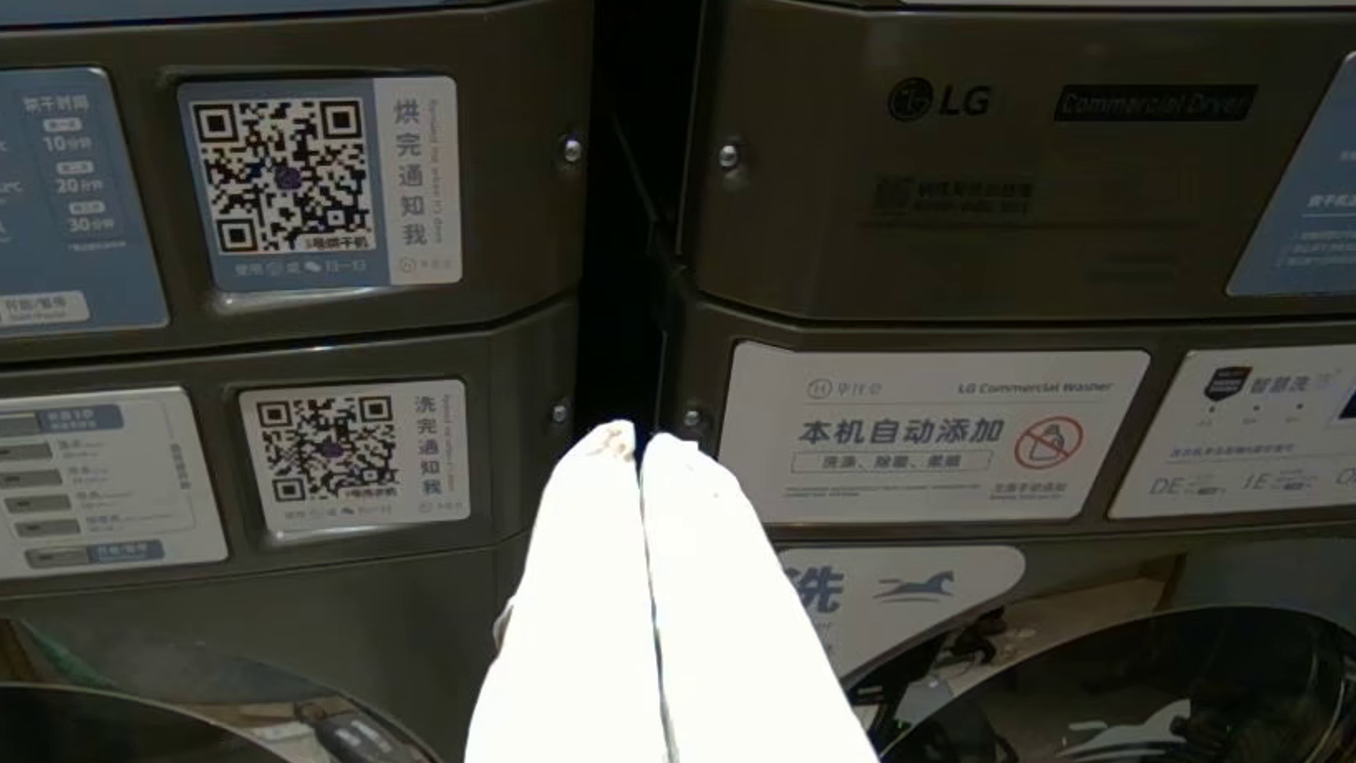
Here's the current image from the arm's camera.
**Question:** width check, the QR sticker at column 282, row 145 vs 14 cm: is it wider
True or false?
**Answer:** false

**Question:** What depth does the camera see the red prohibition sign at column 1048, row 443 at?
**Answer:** 54.0 cm

